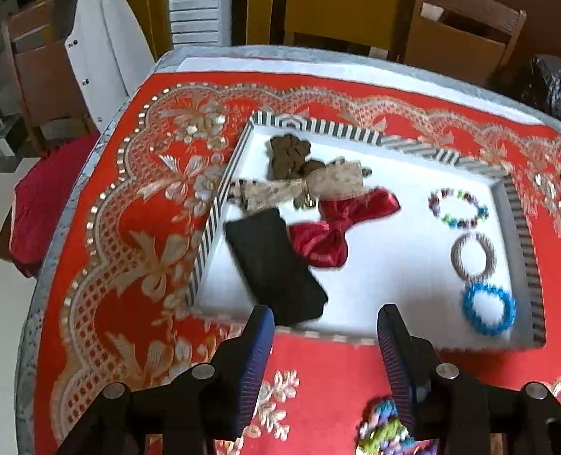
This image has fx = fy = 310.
The point at (474, 372) vs the point at (157, 38): is the first one nearer the camera? (Y/N) Y
Which has the larger distance to the camera, the point at (516, 210) or the point at (220, 82)? The point at (220, 82)
Is the point at (368, 175) at a shallower depth than the point at (467, 76)? (Y/N) Y
Estimate the distance from the camera to the point at (328, 60). [mm] Approx. 475 millimeters
In the actual world, the point at (516, 210) is how far from the point at (220, 82), in mm? Approx. 444 millimeters
Estimate, in the real 3D scene, the distance from the point at (467, 76) to the point at (474, 372). [mm] Approx. 919 millimeters
